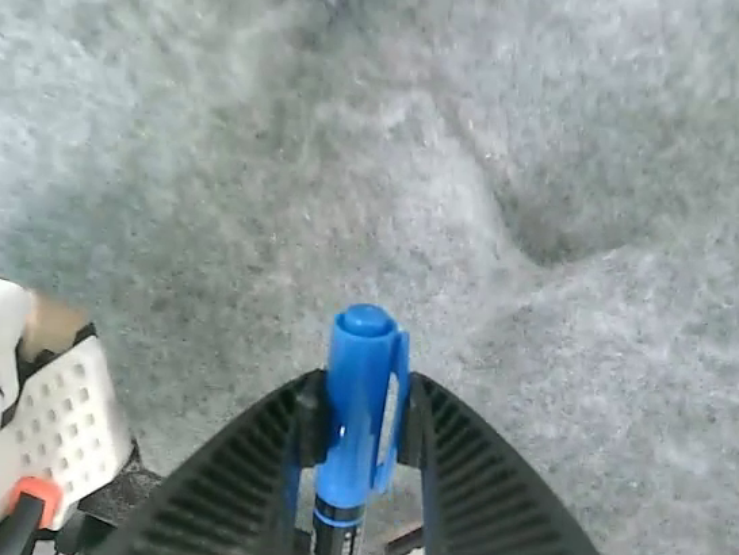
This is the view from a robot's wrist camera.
Estimate the real-world distance between pixel (655, 221) and pixel (527, 291). Use cm. approximately 5.1 centimetres
Depth estimate for pixel (655, 221), please. Use cm. approximately 21.3 centimetres
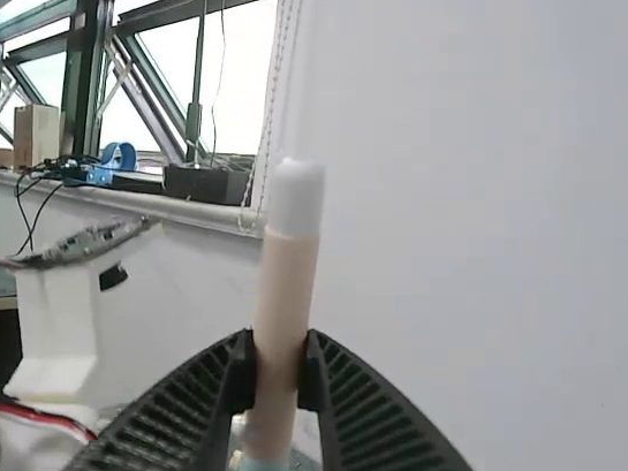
Estimate the real-world distance between pixel (524, 287) and pixel (343, 441). Use cm. approximately 38.6 centimetres
Depth estimate for pixel (343, 441), please. Use cm. approximately 9.0 centimetres
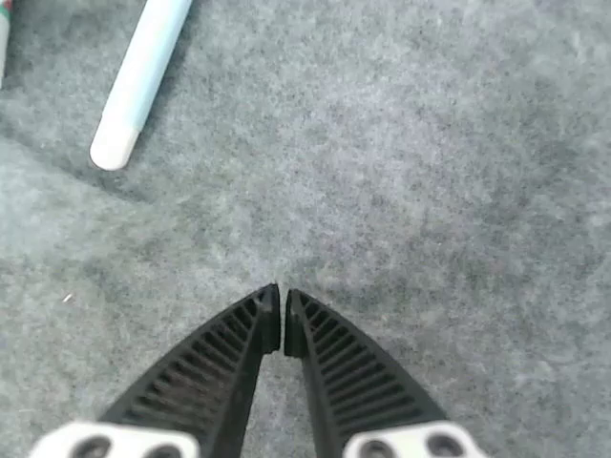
Estimate the real-world distance between pixel (276, 291) and pixel (469, 15). Use cm. approximately 11.4 centimetres
Depth estimate for pixel (592, 422), please. Use cm. approximately 13.6 centimetres
